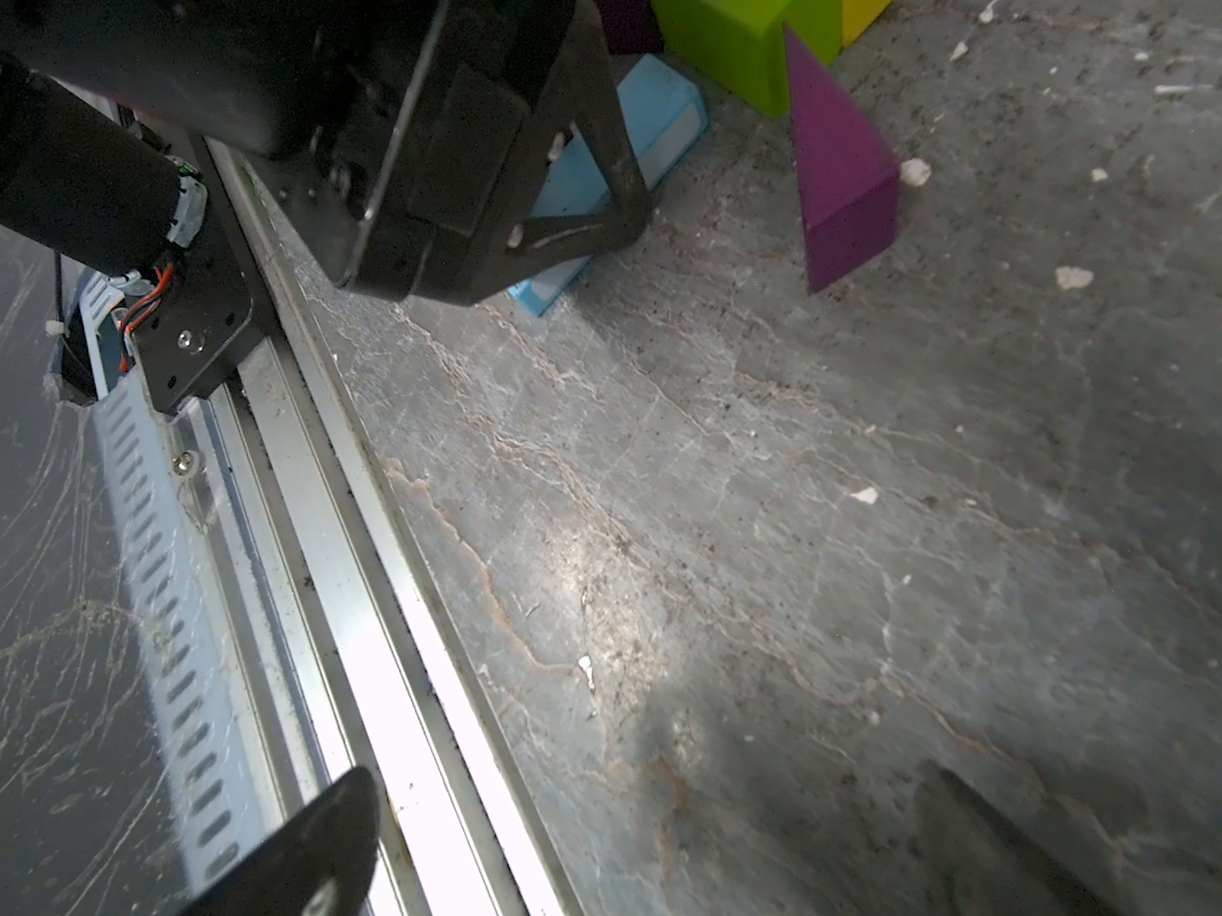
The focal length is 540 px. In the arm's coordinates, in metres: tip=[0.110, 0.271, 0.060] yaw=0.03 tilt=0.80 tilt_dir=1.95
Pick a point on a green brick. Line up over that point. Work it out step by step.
Green brick: pixel (720, 33)
Where the gripper would land: (726, 746)
Gap right in the picture ≈ 0.011 m
Gap up in the picture ≈ 0.191 m
Picture right, in the arm's axes = (cos(yaw), sin(yaw)) = (cos(0.03), sin(0.03)) = (1.000, 0.030)
Picture up, in the arm's axes = (-sin(yaw), cos(yaw)) = (-0.030, 1.000)
Move = gap right × picture right + gap up × picture up = 0.011 × (1.000, 0.030) + 0.191 × (-0.030, 1.000) = (0.005, 0.191) m
New position = tip + move = (0.110, 0.271) + (0.005, 0.191) = (0.115, 0.462) m
Length of the move = √(0.005² + 0.191²) = 0.191 m
Lined up before the move (within 0.02 m)? 0.191 ≥ 0.02, so no
